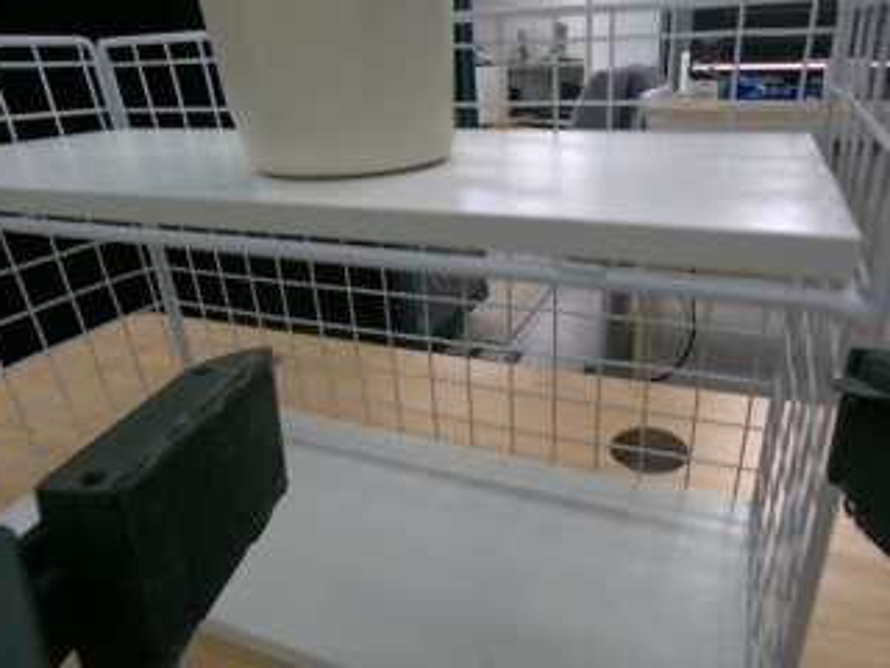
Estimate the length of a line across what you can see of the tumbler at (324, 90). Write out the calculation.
Physical size ≈ 6.7 cm
Edges: (223, 90), (451, 90)
Size in pixels = 451 − 223 = 228 px
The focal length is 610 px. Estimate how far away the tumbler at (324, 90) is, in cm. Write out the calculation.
Distance = focal length × physical size ÷ size in pixels = 610 × 6.7 ÷ 228 = 17.9 cm
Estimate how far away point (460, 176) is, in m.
0.181
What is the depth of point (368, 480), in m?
0.346
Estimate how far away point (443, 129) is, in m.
0.191
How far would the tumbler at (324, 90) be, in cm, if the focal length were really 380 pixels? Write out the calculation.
Distance = focal length × physical size ÷ size in pixels = 380 × 6.7 ÷ 228 = 11.2 cm
